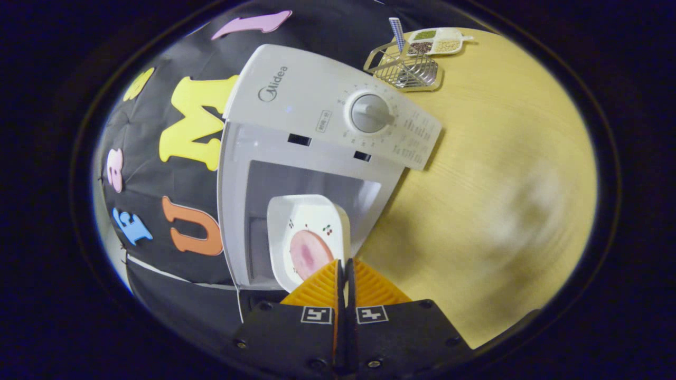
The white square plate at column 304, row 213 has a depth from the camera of 20cm.
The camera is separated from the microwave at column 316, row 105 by 11cm.
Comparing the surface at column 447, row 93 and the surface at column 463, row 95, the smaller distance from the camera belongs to the surface at column 463, row 95.
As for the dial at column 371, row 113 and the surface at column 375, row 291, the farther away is the dial at column 371, row 113.
